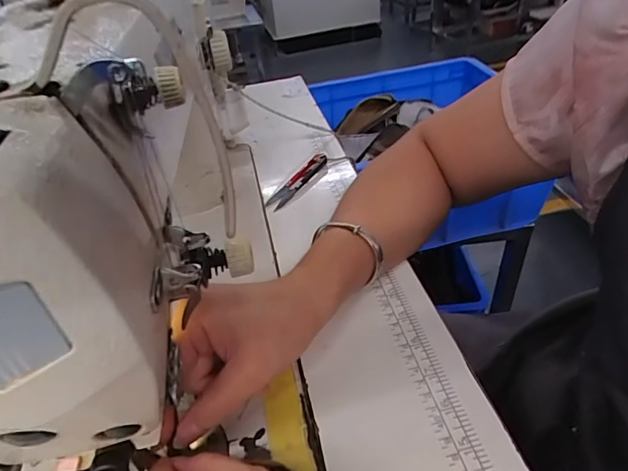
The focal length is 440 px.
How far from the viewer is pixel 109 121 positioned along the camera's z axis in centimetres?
15.8

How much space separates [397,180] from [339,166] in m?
0.14

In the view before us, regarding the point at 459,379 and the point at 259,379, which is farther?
the point at 459,379

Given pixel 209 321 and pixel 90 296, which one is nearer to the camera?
pixel 90 296

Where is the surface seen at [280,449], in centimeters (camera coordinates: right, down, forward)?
(-2.1, 13.1, 26.8)

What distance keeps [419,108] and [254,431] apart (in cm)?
73.4

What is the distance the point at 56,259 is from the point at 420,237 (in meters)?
0.31

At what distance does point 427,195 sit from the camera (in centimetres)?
37.5

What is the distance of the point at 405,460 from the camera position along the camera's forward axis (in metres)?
0.26

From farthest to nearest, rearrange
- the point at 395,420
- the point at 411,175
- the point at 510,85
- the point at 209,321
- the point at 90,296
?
the point at 411,175
the point at 510,85
the point at 395,420
the point at 209,321
the point at 90,296

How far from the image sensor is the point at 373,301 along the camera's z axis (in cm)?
35.0

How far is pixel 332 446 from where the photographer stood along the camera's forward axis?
0.876 ft

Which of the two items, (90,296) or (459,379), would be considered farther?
(459,379)

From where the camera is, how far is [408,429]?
0.889 ft

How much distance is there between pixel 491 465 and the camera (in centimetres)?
24.8

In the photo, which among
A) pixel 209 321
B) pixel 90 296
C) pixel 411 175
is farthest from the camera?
pixel 411 175

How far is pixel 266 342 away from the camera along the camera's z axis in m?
0.26

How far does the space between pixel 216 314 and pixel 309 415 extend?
9.6 cm

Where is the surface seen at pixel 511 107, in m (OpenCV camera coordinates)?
(0.149, -0.097, 0.330)

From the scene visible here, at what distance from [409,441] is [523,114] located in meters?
0.24

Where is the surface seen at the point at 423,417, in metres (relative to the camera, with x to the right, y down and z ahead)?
(0.069, 0.114, 0.275)

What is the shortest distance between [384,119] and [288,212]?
466 millimetres

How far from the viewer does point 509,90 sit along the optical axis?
33.1 centimetres
